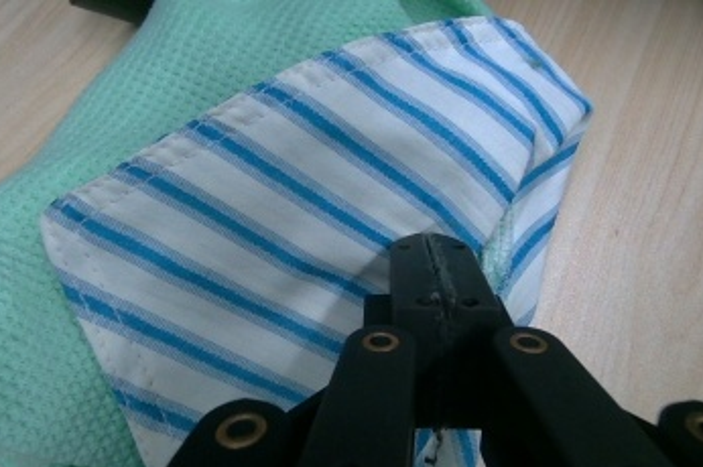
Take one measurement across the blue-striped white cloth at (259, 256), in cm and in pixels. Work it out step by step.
Real size ≈ 14.4 cm
Edges: (84, 329), (584, 123)
Apparent size = √((584 − 84)² + (329 − 123)²) = 541 px
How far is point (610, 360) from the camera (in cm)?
12.6
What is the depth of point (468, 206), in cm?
10.8
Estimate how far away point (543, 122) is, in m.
0.122
